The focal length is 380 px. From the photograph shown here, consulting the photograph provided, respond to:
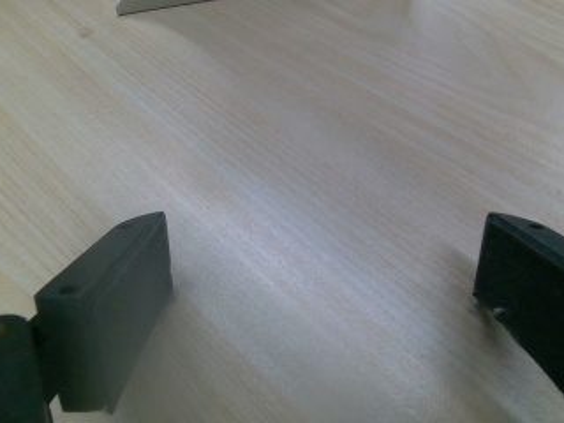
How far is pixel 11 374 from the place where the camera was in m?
0.052

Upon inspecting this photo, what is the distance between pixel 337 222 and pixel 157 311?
0.055 meters

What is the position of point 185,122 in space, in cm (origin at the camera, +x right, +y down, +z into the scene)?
(-3.3, -3.1, 13.3)

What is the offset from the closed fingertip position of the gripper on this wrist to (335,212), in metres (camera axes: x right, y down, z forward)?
(0.005, -0.006, 0.002)

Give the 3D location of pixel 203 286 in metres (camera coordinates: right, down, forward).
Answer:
(-0.021, 0.020, 0.105)

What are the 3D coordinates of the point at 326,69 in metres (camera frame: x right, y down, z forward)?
(0.017, -0.054, 0.144)

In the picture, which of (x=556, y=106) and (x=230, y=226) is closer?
(x=230, y=226)

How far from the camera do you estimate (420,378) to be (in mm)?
92

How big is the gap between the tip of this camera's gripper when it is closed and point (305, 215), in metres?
0.007

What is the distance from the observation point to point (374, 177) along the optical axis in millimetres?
121

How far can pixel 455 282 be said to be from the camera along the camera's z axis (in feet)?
0.341

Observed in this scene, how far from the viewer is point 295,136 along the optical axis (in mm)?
129

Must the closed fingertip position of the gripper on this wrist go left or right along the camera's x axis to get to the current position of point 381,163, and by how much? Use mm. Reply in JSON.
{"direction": "right", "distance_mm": 21}

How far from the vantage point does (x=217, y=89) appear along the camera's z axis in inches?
5.52

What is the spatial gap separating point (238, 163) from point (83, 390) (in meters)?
0.078

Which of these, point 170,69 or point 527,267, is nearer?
point 527,267

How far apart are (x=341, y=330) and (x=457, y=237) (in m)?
0.044

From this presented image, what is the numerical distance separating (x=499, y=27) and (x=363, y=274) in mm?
124

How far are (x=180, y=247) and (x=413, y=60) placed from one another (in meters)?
0.110

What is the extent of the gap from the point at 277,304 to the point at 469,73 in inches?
4.42

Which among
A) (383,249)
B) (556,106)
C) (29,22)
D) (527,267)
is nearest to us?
(527,267)

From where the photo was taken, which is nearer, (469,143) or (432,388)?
(432,388)

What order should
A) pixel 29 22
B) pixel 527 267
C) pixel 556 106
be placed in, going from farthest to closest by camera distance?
pixel 29 22 → pixel 556 106 → pixel 527 267

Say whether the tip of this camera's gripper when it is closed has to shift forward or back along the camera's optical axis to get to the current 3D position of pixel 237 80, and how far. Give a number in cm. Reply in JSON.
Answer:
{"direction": "forward", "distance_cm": 3.0}

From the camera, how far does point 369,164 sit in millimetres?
123

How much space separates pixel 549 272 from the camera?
6.8cm

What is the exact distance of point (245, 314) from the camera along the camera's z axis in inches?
3.97
